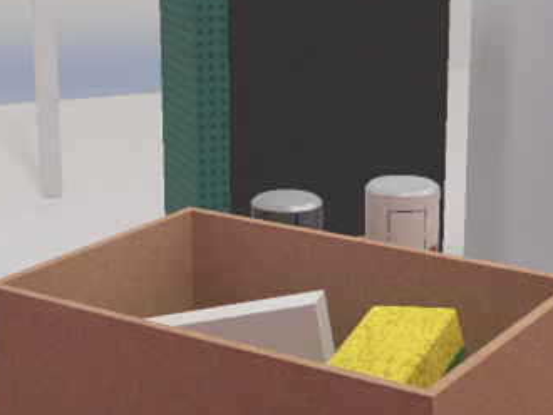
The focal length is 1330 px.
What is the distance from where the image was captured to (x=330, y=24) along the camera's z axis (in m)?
2.763

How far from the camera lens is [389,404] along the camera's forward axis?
0.829 meters

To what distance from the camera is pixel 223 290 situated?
120.9 cm

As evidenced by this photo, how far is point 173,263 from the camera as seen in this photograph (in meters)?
1.198

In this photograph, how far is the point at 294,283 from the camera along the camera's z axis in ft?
3.817

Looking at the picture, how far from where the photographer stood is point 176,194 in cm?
243.5

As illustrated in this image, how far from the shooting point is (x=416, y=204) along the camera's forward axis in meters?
1.307

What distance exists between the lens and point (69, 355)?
977 mm

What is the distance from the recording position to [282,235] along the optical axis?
1158mm

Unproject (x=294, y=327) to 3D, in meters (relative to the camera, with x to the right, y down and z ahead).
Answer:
(0.013, 0.090, 1.004)
